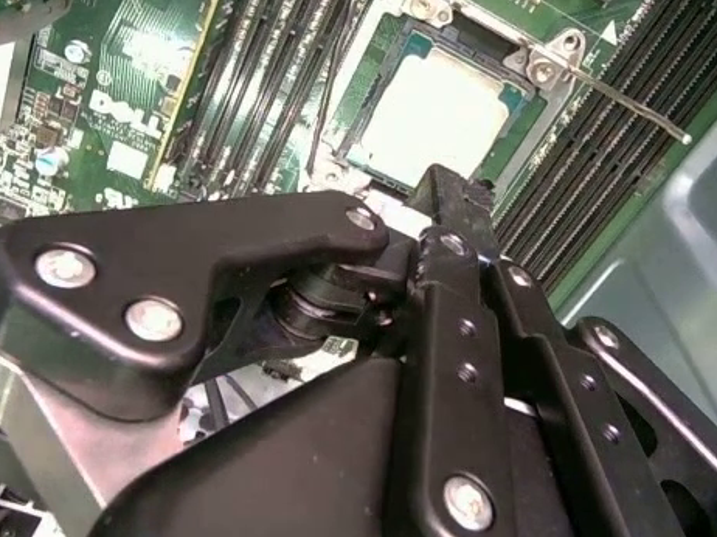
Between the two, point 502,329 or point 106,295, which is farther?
point 502,329

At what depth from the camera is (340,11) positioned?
0.20m

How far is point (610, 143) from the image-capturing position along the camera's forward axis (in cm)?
21.5

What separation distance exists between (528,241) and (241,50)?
0.426 feet

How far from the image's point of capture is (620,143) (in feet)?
0.71

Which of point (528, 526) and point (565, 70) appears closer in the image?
point (528, 526)

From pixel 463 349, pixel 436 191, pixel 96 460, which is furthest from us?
pixel 436 191

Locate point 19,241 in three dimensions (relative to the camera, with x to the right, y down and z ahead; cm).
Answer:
(-3.8, -0.3, 7.1)

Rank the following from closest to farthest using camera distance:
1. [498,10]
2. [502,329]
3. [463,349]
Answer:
[463,349], [502,329], [498,10]

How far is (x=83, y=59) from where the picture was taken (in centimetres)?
21.5

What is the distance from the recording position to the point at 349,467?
7.0cm

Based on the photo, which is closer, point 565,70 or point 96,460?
point 96,460

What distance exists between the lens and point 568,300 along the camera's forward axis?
25.8 cm

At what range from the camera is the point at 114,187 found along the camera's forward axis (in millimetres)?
245

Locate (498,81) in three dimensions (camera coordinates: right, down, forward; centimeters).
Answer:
(4.8, -6.4, 20.3)

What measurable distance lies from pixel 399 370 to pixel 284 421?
22mm

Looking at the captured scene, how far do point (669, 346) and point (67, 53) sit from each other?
0.23m

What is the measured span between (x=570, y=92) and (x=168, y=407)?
0.18 metres

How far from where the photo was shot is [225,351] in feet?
0.33

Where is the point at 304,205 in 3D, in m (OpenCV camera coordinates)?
(-0.009, -0.011, 0.109)

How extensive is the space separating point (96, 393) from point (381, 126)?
0.16 metres

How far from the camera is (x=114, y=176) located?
0.794 feet

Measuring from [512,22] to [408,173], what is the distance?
0.207ft
